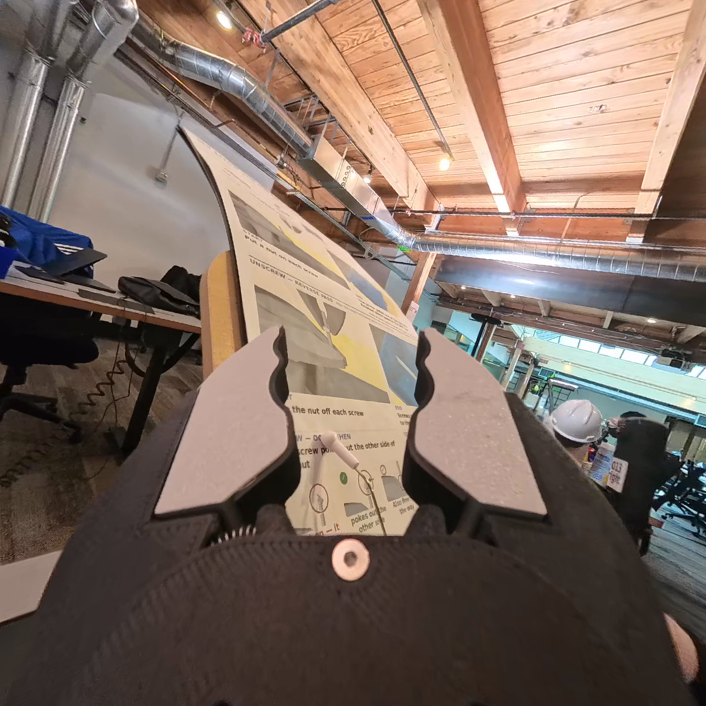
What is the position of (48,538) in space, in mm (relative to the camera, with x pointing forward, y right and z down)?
(1096, -1127, 683)

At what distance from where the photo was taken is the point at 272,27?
2264 mm

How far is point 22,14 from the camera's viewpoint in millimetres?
2465

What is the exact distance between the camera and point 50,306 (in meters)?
1.129

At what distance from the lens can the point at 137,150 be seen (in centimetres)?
331.8

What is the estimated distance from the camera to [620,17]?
6.001ft

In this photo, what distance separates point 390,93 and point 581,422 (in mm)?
3386

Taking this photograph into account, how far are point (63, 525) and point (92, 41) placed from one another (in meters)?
3.273

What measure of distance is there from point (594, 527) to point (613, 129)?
3.826 meters

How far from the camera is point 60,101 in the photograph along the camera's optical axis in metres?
2.713

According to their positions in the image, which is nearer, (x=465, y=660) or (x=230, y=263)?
(x=465, y=660)

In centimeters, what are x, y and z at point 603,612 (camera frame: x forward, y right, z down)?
(4.7, 3.9, 4.0)

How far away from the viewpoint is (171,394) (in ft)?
9.001

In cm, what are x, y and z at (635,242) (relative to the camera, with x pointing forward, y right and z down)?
(321.8, 303.9, -120.0)

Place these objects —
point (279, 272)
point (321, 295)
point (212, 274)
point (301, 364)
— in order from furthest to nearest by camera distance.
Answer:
point (321, 295)
point (279, 272)
point (301, 364)
point (212, 274)

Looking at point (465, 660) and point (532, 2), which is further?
point (532, 2)

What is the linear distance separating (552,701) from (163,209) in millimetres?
4690

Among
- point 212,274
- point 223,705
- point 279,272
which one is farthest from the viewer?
point 279,272

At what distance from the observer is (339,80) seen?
2786 mm

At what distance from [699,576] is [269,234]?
4.800 metres

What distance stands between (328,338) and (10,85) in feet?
14.550

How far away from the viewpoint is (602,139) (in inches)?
104.85

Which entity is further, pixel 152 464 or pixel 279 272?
pixel 279 272
